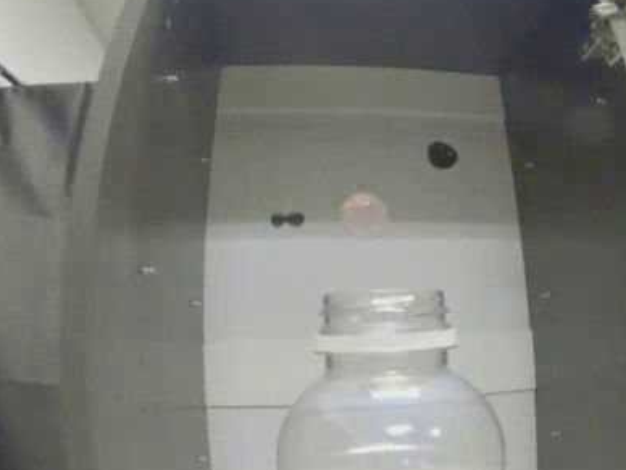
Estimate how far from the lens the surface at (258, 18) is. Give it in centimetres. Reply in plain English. The surface at (258, 18) sits 50.9 cm from the camera.
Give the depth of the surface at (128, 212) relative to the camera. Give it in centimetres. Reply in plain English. The distance from the camera to the surface at (128, 212) is 30.1 cm.
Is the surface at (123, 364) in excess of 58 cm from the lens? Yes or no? no
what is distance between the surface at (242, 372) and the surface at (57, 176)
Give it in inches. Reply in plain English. distance from the surface at (242, 372) to the surface at (57, 176) is roughly 31.7 in
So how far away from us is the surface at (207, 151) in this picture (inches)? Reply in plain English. Relative to the camera, the surface at (207, 151) sits at a depth of 21.8 in.
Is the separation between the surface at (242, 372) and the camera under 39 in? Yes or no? yes
